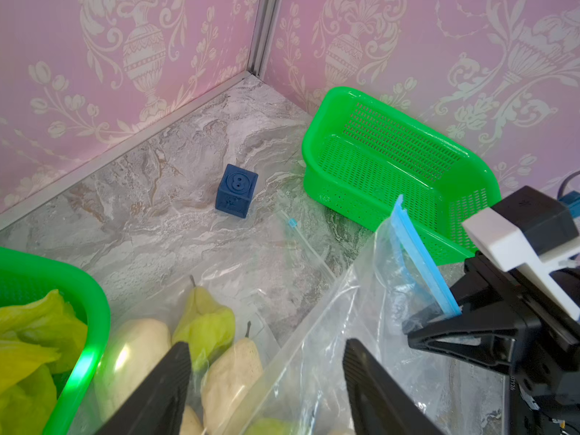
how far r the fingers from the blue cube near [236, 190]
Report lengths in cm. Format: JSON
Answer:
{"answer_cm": 30.2}
